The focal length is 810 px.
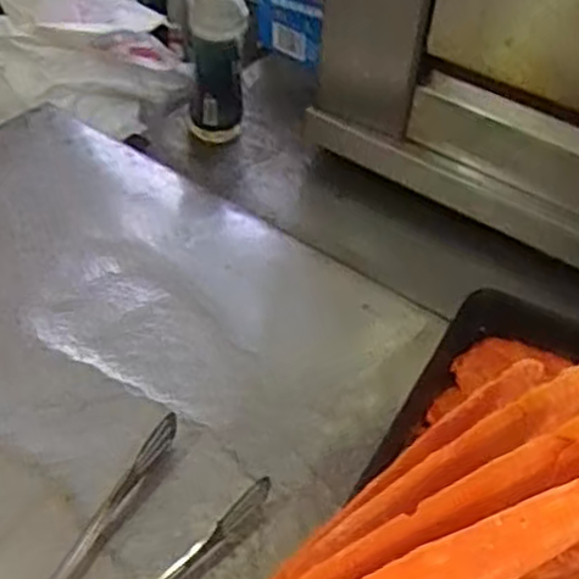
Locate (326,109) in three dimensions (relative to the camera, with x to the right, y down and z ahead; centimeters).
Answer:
(4.5, -22.6, 102.3)

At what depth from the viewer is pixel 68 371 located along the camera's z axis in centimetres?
74.3

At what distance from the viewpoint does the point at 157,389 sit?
73.3cm

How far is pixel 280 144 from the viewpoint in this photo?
1090 mm

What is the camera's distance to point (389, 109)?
99.0 centimetres

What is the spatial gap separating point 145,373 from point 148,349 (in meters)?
0.03

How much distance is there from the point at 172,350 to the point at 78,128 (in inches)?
14.71

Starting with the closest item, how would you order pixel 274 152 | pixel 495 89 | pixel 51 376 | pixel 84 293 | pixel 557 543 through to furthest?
pixel 557 543 < pixel 51 376 < pixel 84 293 < pixel 495 89 < pixel 274 152

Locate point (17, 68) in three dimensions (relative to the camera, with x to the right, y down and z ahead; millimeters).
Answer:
(-387, -314, 1151)

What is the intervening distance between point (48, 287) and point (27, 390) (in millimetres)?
141

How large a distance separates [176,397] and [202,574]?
0.17 m

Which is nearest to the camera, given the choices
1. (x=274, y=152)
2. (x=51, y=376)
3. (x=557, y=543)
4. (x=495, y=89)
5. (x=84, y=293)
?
(x=557, y=543)

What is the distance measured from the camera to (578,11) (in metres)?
0.80

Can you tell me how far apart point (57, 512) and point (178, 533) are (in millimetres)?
97

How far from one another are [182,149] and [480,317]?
1.605 ft

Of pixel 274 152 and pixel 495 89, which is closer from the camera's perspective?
pixel 495 89

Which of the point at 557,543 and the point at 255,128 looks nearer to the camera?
the point at 557,543

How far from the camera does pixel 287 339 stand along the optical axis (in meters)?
0.79

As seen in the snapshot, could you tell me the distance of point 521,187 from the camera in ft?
3.12

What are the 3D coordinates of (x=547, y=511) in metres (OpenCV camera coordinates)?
(0.102, 0.087, 0.322)

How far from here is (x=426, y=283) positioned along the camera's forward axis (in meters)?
1.00

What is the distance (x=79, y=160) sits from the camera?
96.2 cm
